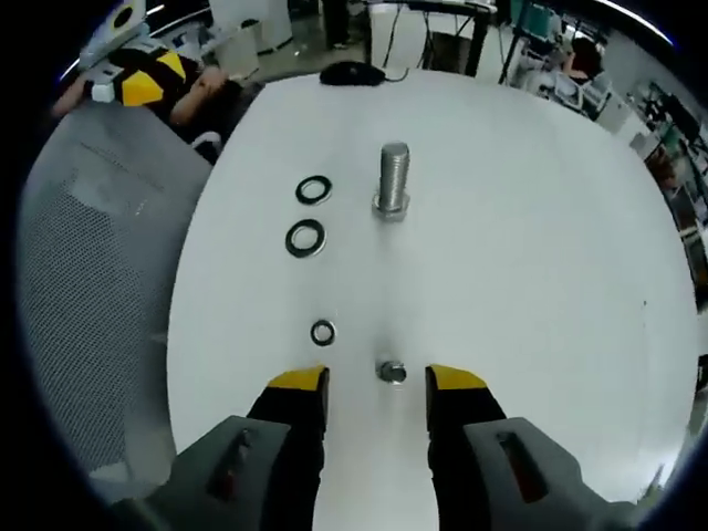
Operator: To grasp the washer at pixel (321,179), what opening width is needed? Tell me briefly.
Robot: It's about 3.6cm across.
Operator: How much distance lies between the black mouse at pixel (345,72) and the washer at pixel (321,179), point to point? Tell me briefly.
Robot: It's about 23.8cm.
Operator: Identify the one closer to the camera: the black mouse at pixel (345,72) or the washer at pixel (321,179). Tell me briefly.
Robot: The washer is in front.
